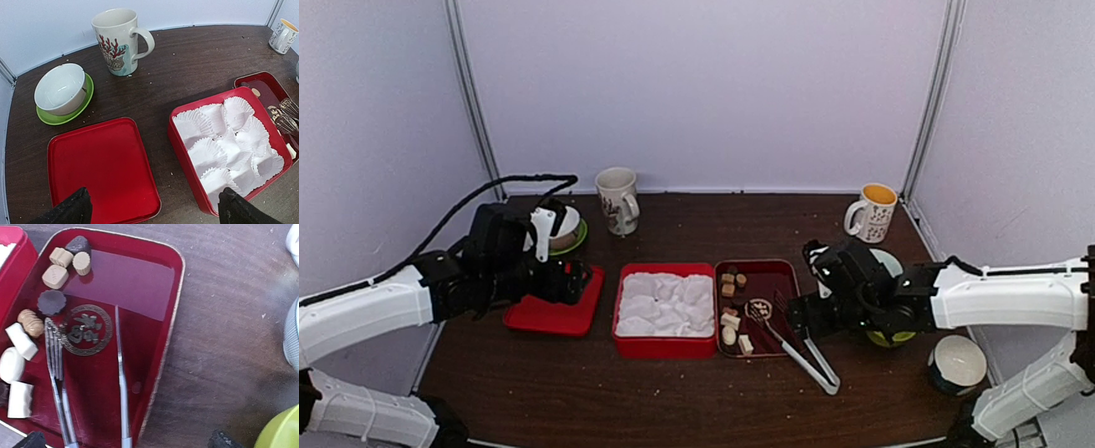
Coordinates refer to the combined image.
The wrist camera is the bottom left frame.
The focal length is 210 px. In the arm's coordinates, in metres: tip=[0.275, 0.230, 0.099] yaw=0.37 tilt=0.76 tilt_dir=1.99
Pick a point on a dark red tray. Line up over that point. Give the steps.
Dark red tray: pixel (126, 276)
Where the gripper would land: (130, 430)
Error right in the picture ≈ 0.000 m
Error up in the picture ≈ 0.160 m
Picture right, in the arm's axes = (cos(yaw), sin(yaw)) = (cos(0.37), sin(0.37)) = (0.932, 0.362)
Picture up, in the arm's axes = (-sin(yaw), cos(yaw)) = (-0.362, 0.932)
Move = error right × picture right + error up × picture up = 0.000 × (0.932, 0.362) + 0.160 × (-0.362, 0.932) = (-0.058, 0.149) m
Goal = tip + move = (0.275, 0.230) + (-0.058, 0.149) = (0.217, 0.379) m
Distance to move = √((-0.058)² + 0.149²) = 0.160 m
Lined up to begin with (within 0.02 m)? 0.160 ≥ 0.02, so no
